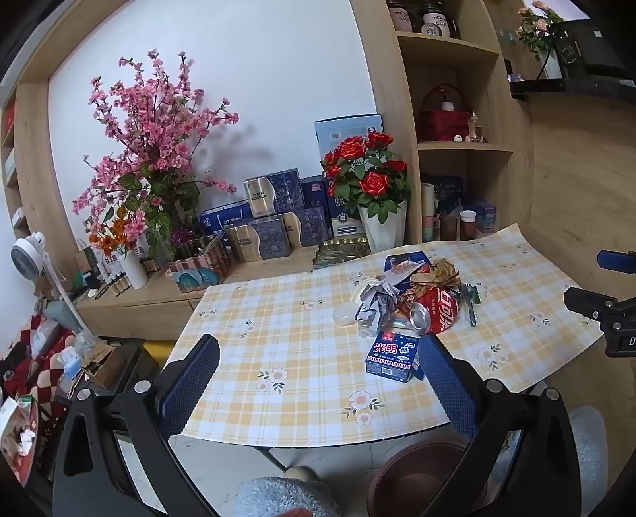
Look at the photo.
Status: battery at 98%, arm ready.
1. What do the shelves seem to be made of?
Light-coloured wood
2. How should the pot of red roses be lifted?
By the pot, not the flowers
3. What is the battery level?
98%
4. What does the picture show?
A table with a yellow checked cloth holds a pile of wrappers and packaging, with flowers, blue boxes and shelves behind it and black gripper arms in front.
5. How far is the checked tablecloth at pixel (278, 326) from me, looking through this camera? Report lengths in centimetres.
Around 58.6cm.
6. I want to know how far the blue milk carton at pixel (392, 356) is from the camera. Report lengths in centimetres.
39.9cm from the camera.
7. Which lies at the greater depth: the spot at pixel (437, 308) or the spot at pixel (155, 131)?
That's the spot at pixel (155, 131).
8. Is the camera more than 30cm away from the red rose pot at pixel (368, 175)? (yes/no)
Yes.
